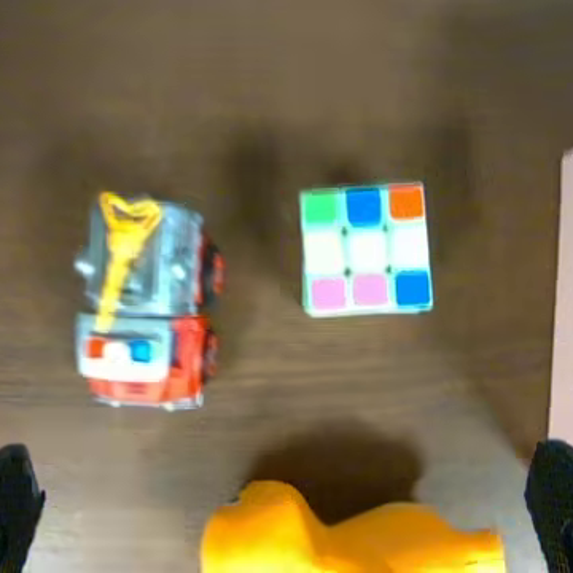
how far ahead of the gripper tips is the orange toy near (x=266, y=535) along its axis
Around 9.4 centimeters to go.
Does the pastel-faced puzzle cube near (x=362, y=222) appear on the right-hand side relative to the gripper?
Yes
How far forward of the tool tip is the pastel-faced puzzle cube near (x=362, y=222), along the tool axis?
That'd be 15.9 centimeters.
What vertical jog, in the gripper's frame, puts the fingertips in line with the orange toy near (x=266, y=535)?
Move 13.6 centimeters down.
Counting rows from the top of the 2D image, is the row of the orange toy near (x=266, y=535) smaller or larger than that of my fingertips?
The row number is larger for the orange toy near (x=266, y=535).
